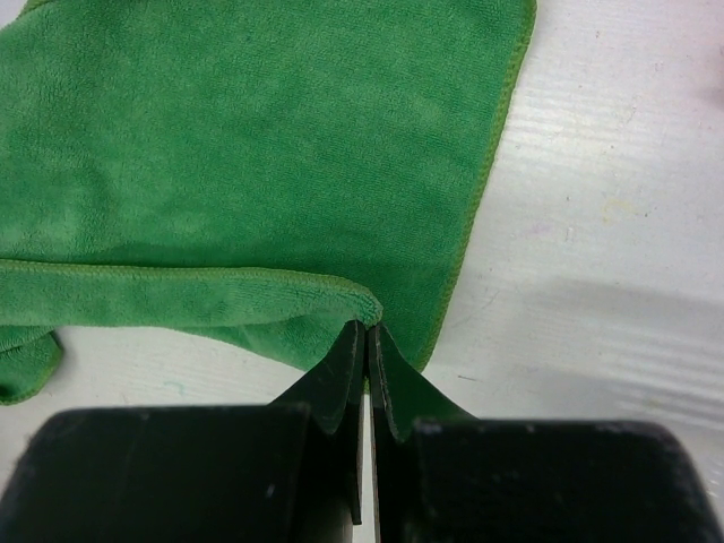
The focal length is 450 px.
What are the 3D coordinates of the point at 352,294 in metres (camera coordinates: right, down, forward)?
(-0.007, 0.006, 0.170)

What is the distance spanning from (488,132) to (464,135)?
0.010 meters

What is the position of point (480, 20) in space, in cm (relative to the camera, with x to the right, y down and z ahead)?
(4.5, -10.7, 18.4)

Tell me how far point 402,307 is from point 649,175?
12.6 centimetres

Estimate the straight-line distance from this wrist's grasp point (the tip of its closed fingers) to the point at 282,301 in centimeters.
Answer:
5.9

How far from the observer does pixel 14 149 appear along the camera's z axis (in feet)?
0.703

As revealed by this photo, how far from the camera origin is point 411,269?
21.6 cm

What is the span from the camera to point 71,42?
0.649 feet

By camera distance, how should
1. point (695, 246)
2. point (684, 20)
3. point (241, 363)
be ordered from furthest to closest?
point (241, 363), point (695, 246), point (684, 20)

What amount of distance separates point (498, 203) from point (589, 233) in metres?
0.045

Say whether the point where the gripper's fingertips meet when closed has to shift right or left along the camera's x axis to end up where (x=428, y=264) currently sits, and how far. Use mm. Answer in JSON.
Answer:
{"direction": "right", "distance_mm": 29}

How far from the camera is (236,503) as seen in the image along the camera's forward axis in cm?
3.0

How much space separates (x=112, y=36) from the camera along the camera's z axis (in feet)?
0.655

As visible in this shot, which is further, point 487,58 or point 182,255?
point 182,255

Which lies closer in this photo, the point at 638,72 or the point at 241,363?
the point at 638,72

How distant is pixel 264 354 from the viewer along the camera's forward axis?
0.226 m

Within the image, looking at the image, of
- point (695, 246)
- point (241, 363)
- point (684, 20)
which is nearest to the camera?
point (684, 20)

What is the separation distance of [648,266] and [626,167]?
47mm

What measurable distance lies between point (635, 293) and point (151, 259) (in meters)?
0.242

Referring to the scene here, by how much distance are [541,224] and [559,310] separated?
0.044 meters

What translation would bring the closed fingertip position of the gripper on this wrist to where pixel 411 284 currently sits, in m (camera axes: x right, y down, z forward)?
(0.021, -0.015, 0.068)

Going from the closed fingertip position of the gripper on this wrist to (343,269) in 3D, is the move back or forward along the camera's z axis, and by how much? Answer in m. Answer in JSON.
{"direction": "forward", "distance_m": 0.071}

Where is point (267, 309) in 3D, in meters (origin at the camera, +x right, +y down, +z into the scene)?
(-0.046, 0.014, 0.199)

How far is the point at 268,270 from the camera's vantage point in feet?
0.669

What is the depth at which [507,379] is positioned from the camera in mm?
230

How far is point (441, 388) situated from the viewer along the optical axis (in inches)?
9.33

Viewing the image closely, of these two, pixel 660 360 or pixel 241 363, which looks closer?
pixel 660 360
